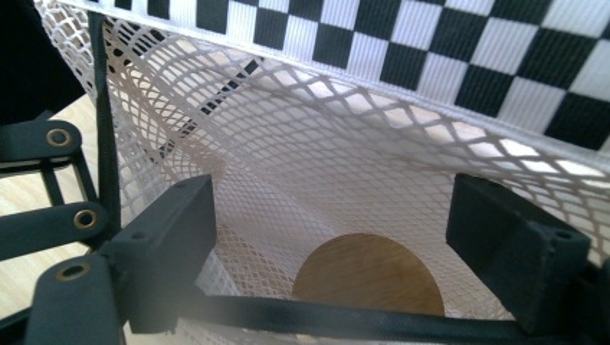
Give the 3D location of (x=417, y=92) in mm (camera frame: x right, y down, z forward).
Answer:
(23, -16, 64)

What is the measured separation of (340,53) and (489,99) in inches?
1.28

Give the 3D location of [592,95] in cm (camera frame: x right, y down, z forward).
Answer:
(4.9, -1.3, 5.3)

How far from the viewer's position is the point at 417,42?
0.063m

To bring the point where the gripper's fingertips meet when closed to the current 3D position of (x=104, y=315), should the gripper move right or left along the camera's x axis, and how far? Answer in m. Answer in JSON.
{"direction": "left", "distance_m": 0.037}

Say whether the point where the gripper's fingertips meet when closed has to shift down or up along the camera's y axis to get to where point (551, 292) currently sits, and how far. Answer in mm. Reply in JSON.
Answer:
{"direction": "down", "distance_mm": 18}

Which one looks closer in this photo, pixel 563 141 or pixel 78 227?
pixel 563 141

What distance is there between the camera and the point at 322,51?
0.072 m

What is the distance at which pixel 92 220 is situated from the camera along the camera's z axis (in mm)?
86

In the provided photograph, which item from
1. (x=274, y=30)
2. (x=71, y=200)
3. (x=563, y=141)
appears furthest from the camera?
(x=71, y=200)

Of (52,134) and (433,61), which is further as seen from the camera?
(52,134)

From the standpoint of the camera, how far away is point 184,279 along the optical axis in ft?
0.249

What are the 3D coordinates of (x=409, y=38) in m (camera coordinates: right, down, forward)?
(0.021, -0.027, 0.063)

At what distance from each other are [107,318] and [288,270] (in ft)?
0.680

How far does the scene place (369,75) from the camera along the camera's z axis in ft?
0.228

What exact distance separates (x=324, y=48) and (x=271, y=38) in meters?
0.015

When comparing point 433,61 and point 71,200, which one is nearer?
point 433,61

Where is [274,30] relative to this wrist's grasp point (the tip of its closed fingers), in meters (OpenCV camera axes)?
(-0.016, -0.041, -0.036)

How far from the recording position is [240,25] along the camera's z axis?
80mm

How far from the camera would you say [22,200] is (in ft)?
1.019

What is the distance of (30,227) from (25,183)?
334mm

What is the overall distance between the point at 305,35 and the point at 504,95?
0.044 meters

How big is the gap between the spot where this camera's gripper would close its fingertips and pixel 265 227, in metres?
0.152

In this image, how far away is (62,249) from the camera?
265 millimetres

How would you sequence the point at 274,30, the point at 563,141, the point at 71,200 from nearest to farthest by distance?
1. the point at 563,141
2. the point at 274,30
3. the point at 71,200

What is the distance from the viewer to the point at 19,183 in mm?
324

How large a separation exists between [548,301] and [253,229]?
0.214 metres
